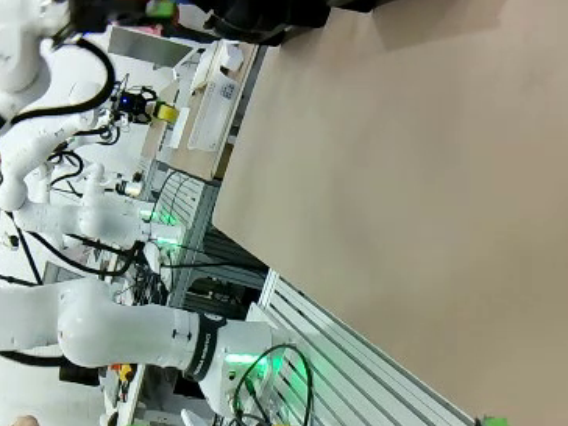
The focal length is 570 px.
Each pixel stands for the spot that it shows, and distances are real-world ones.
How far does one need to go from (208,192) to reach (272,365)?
118.1 centimetres

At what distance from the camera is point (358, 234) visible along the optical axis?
0.60m

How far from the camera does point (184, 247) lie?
2063mm

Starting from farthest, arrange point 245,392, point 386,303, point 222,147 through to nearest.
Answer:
point 222,147
point 245,392
point 386,303

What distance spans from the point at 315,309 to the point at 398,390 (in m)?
0.28

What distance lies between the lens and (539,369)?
0.33 meters

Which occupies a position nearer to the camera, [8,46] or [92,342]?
[8,46]

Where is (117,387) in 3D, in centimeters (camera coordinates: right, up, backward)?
(-72.1, -73.9, -228.0)

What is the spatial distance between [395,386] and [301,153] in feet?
1.17

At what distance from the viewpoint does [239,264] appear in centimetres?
219.4

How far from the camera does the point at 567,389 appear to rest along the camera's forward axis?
30.2 cm

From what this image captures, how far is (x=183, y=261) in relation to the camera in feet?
6.77

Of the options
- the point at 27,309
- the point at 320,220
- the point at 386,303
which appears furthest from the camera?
the point at 27,309

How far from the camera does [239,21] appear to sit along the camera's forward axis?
956 mm

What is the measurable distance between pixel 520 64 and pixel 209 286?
84.84 inches

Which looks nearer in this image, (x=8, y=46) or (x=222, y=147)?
(x=8, y=46)

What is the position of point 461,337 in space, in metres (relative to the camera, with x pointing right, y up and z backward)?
(0.135, -0.093, -0.408)

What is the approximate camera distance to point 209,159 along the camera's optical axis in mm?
2089

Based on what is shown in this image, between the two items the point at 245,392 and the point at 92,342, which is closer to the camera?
the point at 92,342

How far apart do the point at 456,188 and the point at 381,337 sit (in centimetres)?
15.3

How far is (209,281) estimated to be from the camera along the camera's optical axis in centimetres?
246.1

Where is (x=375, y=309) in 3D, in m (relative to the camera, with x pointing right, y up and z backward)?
(0.087, -0.091, -0.527)

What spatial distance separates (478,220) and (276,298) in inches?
27.42
